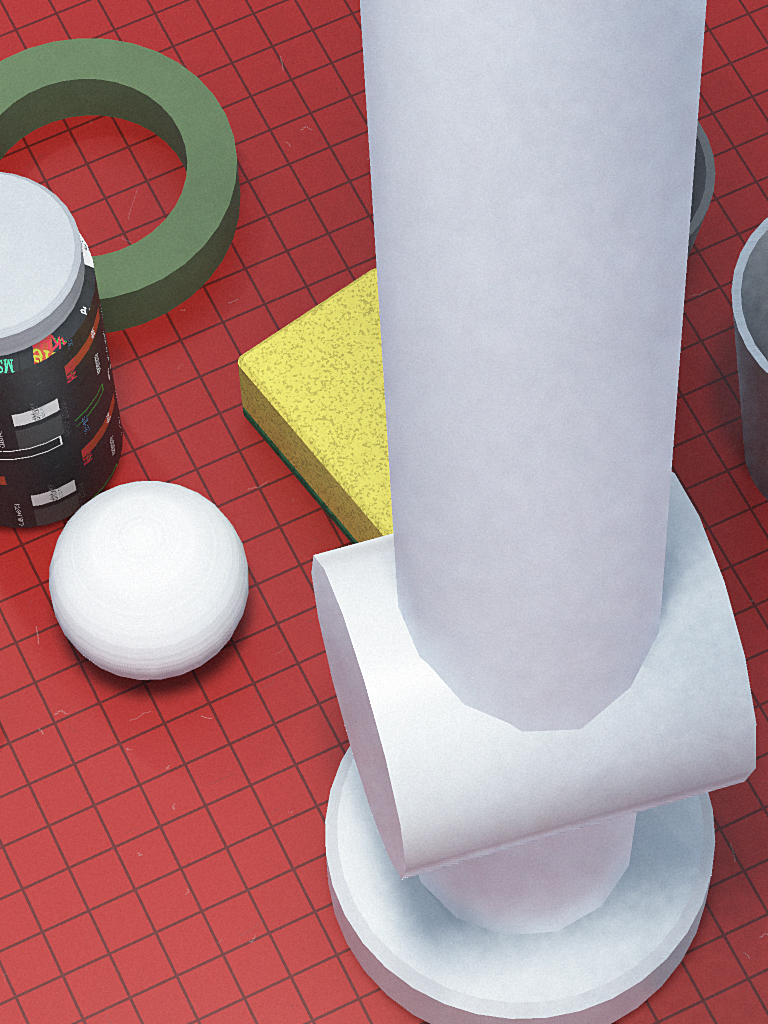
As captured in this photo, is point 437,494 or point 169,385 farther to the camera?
point 169,385

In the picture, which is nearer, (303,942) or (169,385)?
(303,942)

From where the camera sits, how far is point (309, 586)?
1159 mm

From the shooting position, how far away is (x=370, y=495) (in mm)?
1130

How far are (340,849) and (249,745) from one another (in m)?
0.07

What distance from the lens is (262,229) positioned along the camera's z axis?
1.22 m

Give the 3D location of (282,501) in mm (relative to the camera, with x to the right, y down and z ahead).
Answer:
(-35, -4, 1174)

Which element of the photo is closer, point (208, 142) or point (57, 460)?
point (57, 460)

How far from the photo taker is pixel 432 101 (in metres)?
0.69

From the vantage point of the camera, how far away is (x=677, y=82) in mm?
702

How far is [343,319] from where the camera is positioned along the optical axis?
116.1 centimetres

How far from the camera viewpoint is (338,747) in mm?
1132

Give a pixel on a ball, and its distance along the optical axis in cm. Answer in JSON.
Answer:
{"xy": [149, 580], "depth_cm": 109.1}

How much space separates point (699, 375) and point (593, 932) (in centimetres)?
22.8

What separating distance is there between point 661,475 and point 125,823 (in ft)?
1.10

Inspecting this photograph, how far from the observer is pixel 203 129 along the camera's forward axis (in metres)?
1.22

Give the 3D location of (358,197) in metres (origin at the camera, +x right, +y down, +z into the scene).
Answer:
(-0.009, -0.115, 1.230)

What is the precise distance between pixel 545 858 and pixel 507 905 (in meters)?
0.04
